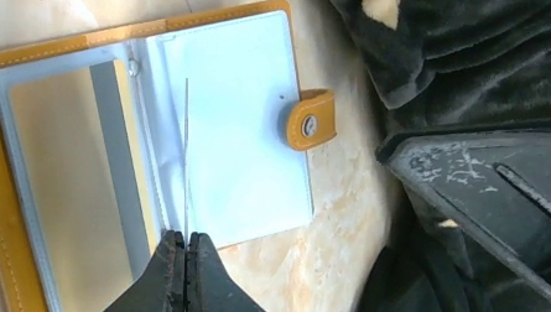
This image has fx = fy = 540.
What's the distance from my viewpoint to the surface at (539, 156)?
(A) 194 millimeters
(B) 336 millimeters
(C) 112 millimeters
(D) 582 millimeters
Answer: (A) 194 millimeters
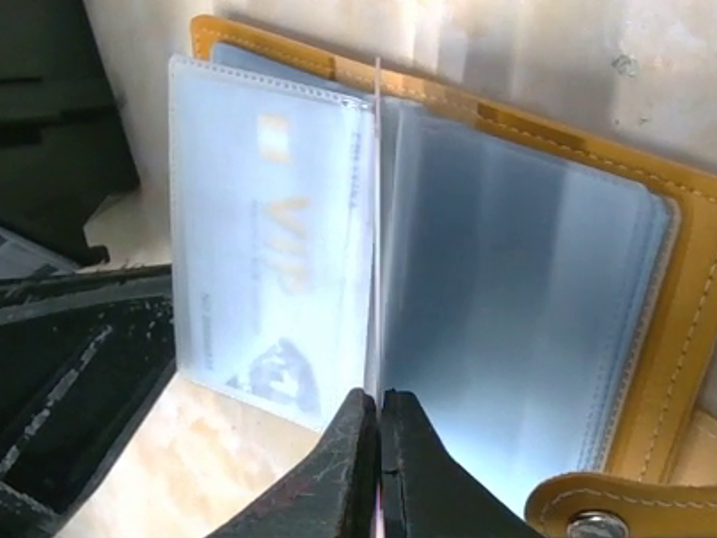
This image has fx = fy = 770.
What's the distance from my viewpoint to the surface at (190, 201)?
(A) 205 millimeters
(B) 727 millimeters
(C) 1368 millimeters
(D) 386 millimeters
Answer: (A) 205 millimeters
